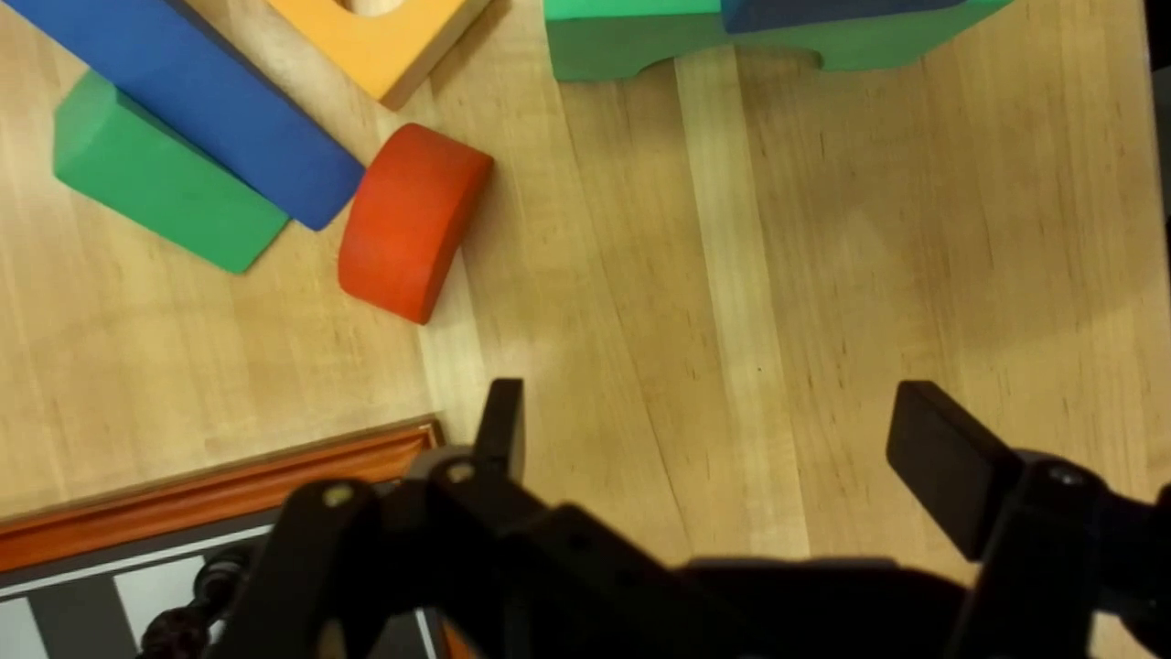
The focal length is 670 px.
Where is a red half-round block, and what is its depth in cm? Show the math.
Pixel: (411, 221)
Endpoints: (371, 304), (446, 135)
Size in pixels = sqrt((446 - 371)**2 + (304 - 135)**2) = 185 px
Actual size ~ 7.6 cm
Depth = focal length * actual size / size in pixels = 670 * 7.6 / 185 = 27.5 cm
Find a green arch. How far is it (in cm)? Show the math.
Pixel: (630, 46)
Endpoints: (548, 41), (949, 41)
Size in pixels = 949 - 548 = 401 px
Actual size ~ 14.9 cm
Depth = focal length * actual size / size in pixels = 670 * 14.9 / 401 = 24.9 cm
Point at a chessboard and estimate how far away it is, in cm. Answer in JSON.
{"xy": [210, 497], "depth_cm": 29.2}
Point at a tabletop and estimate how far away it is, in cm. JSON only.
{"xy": [639, 320], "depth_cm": 30.1}
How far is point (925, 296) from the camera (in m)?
0.30
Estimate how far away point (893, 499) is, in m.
0.31
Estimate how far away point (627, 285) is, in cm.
29.9
